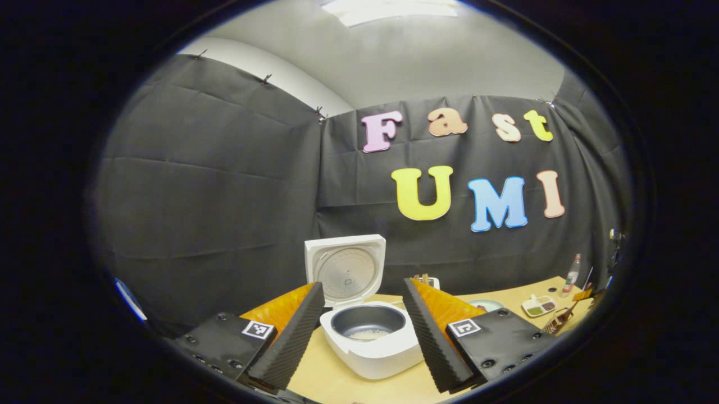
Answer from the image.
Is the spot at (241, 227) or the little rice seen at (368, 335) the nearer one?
That's the little rice seen at (368, 335).
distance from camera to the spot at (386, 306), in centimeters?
Its depth is about 55 cm.
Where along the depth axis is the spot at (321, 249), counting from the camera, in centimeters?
Maybe 49 cm.
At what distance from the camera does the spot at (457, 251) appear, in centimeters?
I'd estimate 87 cm.
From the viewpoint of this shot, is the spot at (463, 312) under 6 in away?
Yes.
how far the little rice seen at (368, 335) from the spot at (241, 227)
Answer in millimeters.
Straight line: 767 mm.
